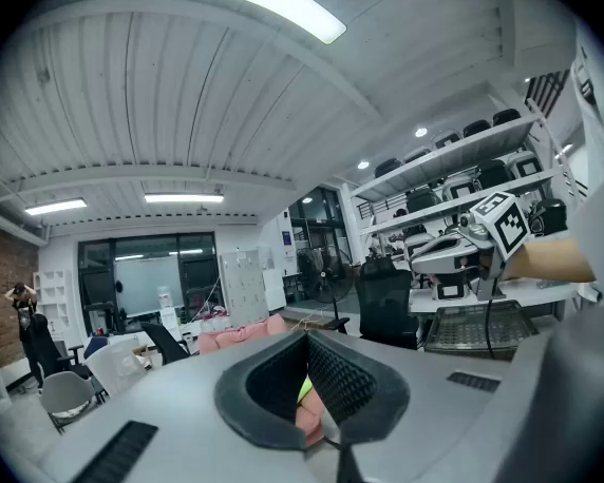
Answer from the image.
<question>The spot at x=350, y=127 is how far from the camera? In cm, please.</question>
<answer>185.3 cm.</answer>
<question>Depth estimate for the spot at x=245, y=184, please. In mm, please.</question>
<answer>2486 mm.</answer>
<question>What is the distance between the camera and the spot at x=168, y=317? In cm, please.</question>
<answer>240.1 cm.</answer>
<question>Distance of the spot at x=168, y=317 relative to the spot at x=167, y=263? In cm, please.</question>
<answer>133.2 cm.</answer>
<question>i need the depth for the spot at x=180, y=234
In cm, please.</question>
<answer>343.7 cm.</answer>
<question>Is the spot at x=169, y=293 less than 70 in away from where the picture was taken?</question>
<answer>Nope.</answer>
